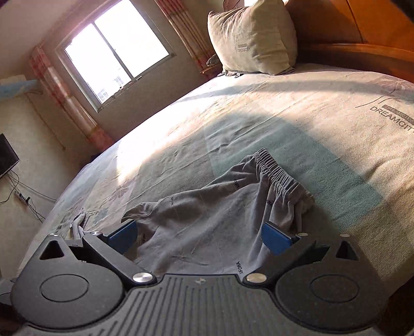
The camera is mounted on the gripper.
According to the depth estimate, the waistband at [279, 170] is 21.6 centimeters from the camera.
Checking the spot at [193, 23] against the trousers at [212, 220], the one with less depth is the trousers at [212, 220].
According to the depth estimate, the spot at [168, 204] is 32.0 centimeters from the camera.
